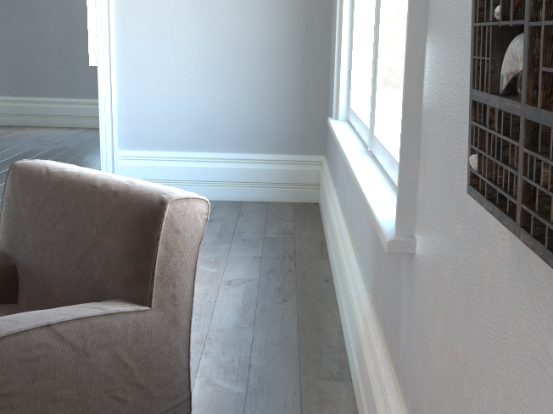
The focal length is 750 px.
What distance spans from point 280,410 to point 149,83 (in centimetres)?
351

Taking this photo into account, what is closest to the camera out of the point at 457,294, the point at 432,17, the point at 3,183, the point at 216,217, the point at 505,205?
the point at 505,205

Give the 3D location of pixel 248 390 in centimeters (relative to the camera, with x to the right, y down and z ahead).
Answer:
(-10, 65, 266)

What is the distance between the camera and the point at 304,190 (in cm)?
564

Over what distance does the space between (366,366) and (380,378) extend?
0.20 metres

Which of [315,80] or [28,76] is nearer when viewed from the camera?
[315,80]

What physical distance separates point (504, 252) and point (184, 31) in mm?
4703

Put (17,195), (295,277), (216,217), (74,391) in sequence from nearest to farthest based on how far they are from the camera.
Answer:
1. (74,391)
2. (17,195)
3. (295,277)
4. (216,217)

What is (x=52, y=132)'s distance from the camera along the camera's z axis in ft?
29.8

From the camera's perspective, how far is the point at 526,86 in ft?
2.45

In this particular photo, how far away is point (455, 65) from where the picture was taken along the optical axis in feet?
4.47

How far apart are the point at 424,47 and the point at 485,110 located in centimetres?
77

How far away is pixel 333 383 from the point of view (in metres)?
2.72

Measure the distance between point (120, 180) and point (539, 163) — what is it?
65.8 inches

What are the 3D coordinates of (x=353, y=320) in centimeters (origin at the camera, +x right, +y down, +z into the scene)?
(28, 42, 274)

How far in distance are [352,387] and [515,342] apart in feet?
5.86

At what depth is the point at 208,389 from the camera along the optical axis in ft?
8.77

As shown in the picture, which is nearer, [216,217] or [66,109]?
[216,217]

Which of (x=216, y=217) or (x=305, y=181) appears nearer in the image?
(x=216, y=217)

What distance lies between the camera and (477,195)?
0.96 meters

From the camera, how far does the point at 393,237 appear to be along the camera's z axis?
1.74 metres

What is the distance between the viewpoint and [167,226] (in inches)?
80.8

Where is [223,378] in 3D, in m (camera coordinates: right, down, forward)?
(-0.19, 0.63, 2.75)
